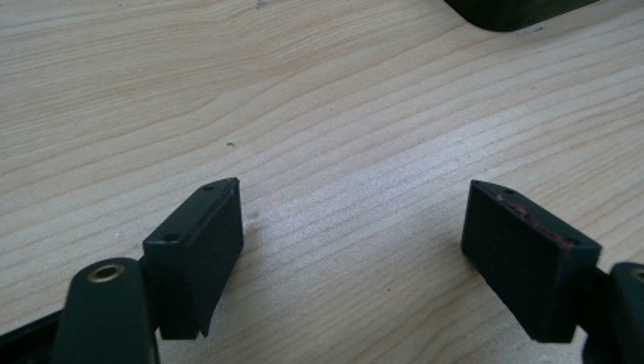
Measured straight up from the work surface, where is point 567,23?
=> 0.0 inches
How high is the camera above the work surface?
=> 4.2 inches
